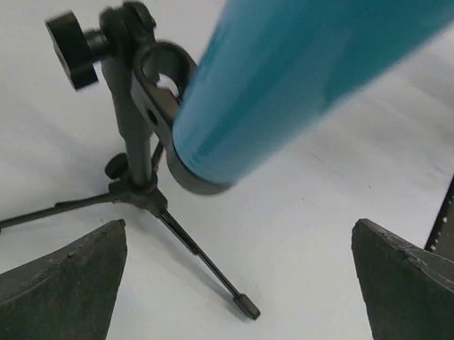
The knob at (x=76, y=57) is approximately 11 millimetres in width.
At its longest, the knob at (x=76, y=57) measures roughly 25 millimetres.
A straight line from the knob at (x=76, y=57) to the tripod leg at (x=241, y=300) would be 204 millimetres long.
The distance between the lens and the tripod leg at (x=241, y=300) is 277 millimetres.
